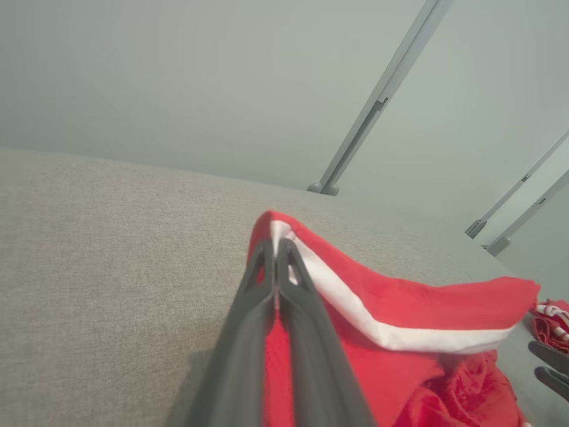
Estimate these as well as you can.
So how far away from us is the spot at pixel x=16, y=300 in this picture? (Unit: centimetres)
Answer:
About 14 cm.
Kindly provide the distance between the spot at pixel x=333, y=38 and the spot at pixel x=16, y=300. (Unit: centimetres)
Answer:
Roughly 59 cm in a straight line.
How far is it from the spot at pixel x=353, y=145 over to the spot at pixel x=104, y=44? (Unit: centimetres)
Answer:
Close to 56 cm.
How much distance lies between the spot at pixel x=323, y=157 and the spot at pixel x=523, y=295, point to point? (Unit: centimetres)
Answer:
About 56 cm, straight-line.
The spot at pixel x=104, y=44 — depth? (Unit: centimetres)
Answer:
About 41 cm from the camera.
Give me the range from the camera to the spot at pixel x=160, y=186. (Unit: centimetres)
Answer:
Approximately 27 cm.
For the spot at pixel x=353, y=145 and the spot at pixel x=333, y=38, which is farther from the camera?
Answer:
That would be the spot at pixel x=353, y=145.
How far from the camera would you say the spot at pixel x=323, y=157 is? (Unit: centimetres)
Answer:
It's about 74 cm away.
